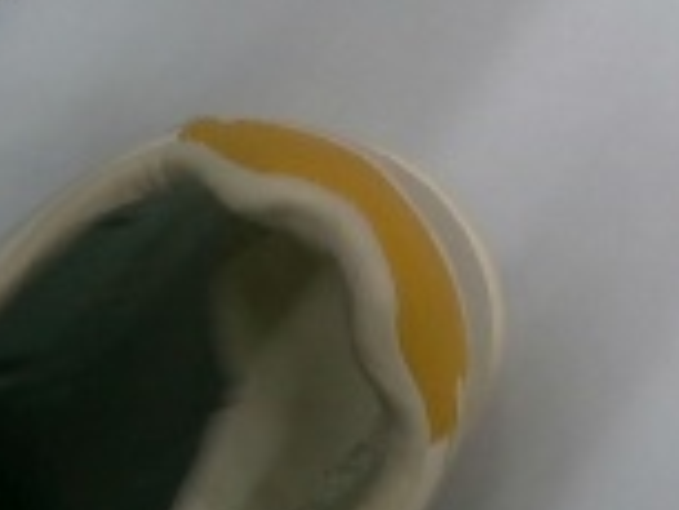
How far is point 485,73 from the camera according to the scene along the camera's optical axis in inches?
7.14

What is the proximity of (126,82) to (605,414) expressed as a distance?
0.11 metres

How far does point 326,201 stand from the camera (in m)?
0.11

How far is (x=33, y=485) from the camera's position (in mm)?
67

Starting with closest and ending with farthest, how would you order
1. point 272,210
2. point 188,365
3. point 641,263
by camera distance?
point 188,365, point 272,210, point 641,263

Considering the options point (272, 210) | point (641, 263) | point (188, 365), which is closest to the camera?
point (188, 365)

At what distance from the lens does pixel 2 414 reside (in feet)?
0.22

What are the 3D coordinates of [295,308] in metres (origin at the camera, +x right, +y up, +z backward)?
(-0.005, -0.006, -0.110)

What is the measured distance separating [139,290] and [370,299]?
0.116ft

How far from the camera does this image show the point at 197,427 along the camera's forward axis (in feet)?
0.29

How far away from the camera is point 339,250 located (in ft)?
0.36

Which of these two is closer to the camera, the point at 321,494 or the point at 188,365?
the point at 188,365

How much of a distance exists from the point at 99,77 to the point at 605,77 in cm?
9.6

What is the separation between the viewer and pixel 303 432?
0.12 meters

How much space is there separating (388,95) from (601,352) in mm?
62

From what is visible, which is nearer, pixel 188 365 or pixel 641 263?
pixel 188 365

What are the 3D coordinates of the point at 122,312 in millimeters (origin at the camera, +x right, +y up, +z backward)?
(-16, -4, -77)

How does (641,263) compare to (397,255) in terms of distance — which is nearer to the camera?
(397,255)

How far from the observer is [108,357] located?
0.242ft

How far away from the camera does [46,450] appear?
67 millimetres

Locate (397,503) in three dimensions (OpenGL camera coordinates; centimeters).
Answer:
(0.7, -3.0, -11.8)

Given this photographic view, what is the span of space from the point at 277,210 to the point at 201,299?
0.067ft
